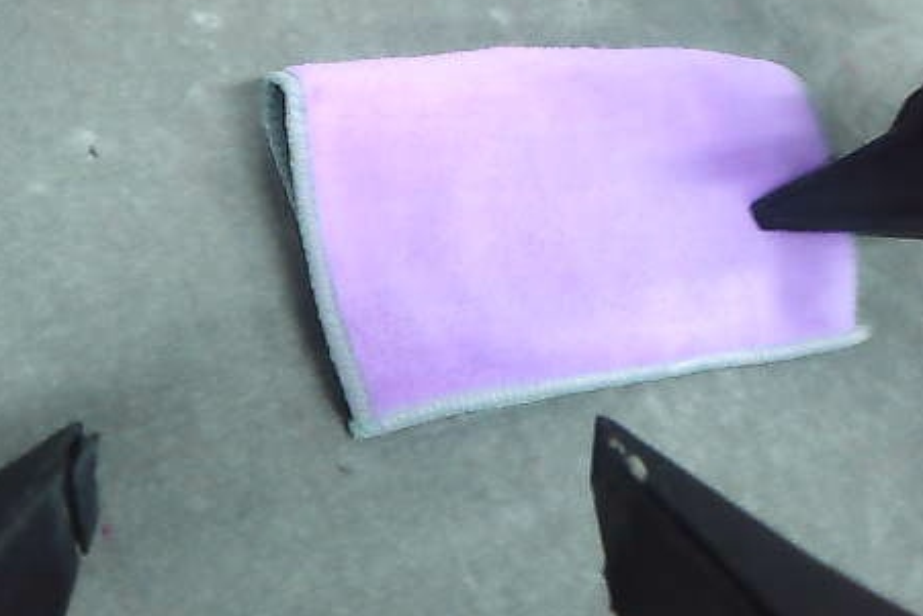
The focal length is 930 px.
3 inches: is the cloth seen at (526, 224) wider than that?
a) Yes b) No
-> a
